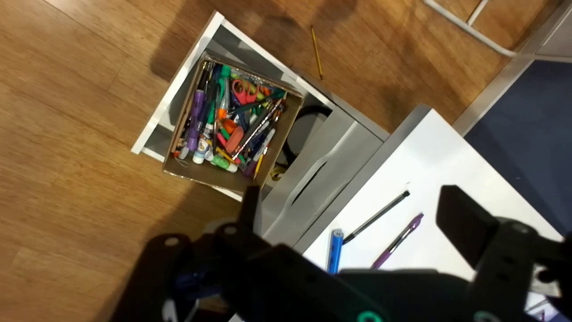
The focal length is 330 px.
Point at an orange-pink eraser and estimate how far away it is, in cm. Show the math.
Position in the image: (234, 139)
Edge pixels: (227, 151), (242, 128)
Span in pixels = √((242 - 227)² + (151 - 128)²) = 27 px
Actual span ≈ 5.6 cm
Depth = focal length × actual span / span in pixels = 330 × 5.6 / 27 = 68.4 cm
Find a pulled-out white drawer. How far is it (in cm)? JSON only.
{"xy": [162, 110], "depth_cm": 66.6}
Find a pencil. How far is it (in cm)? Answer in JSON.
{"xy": [317, 53], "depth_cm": 114.0}
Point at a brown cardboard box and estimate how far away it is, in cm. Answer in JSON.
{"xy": [219, 176], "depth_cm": 69.4}
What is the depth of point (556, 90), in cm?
111.8
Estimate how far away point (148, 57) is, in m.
1.039
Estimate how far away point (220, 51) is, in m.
0.704
